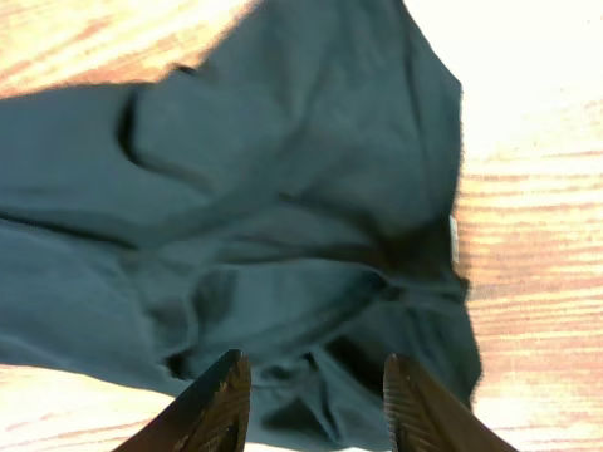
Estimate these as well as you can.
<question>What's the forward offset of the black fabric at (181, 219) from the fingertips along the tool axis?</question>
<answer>Around 18.2 cm forward.</answer>
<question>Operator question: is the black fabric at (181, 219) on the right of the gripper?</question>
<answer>nope</answer>
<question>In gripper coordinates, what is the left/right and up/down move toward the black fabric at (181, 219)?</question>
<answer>It's 9.2 cm left and 4.1 cm down in the gripper's frame.</answer>
